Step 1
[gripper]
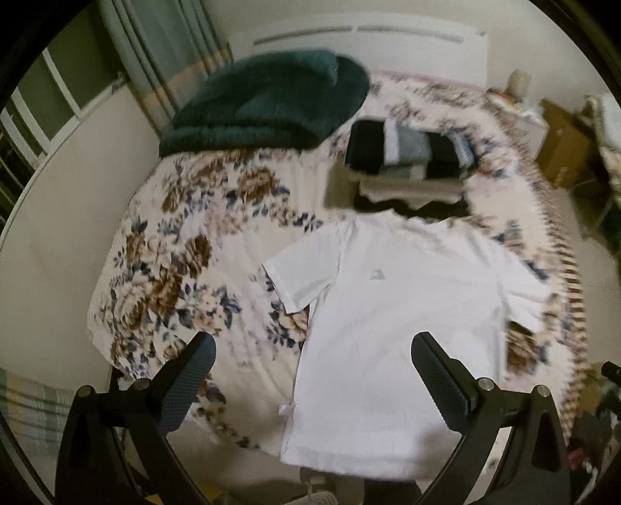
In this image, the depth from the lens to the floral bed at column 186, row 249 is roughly 63.9 centimetres.
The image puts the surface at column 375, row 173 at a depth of 47.8 centimetres.
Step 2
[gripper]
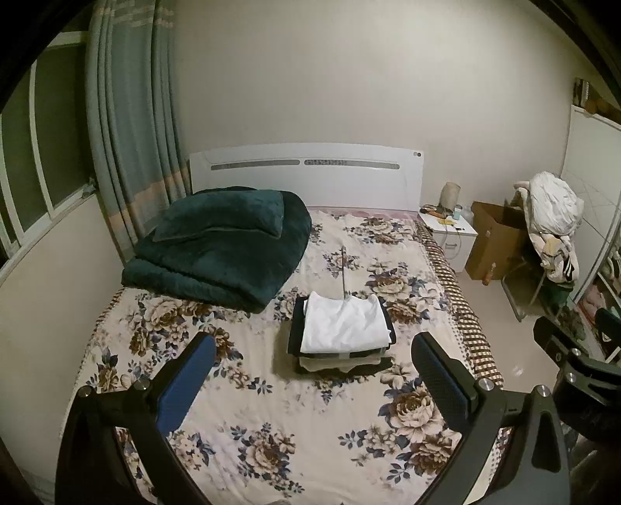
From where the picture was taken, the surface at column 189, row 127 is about 149.2 centimetres away.
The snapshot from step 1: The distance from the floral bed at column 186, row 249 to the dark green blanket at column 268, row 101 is 59.6 centimetres.
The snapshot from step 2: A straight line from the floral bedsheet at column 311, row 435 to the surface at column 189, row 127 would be 205.9 centimetres long.
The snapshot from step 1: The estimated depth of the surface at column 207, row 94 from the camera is 83.4 centimetres.
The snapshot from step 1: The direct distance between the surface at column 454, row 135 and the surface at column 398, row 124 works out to 14.0 centimetres.
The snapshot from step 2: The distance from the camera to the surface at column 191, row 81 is 126.3 centimetres.
